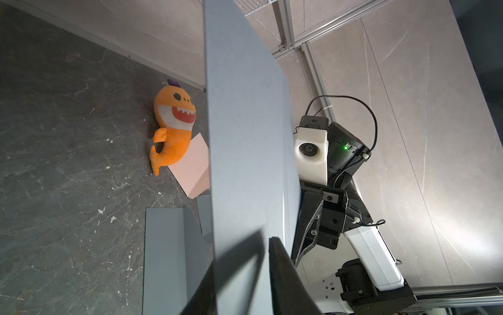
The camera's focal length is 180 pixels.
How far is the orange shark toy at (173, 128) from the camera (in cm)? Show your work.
Real span ~ 21.6 cm
Edge pixels: (170, 165), (177, 82)
Apparent span = sqrt((177 - 170)**2 + (165 - 82)**2) = 83 px
Distance = focal length * real span / apparent span = 180 * 21.6 / 83 = 46.8 cm
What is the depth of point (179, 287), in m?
0.398
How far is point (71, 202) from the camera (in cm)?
27.3
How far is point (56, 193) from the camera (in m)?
0.261
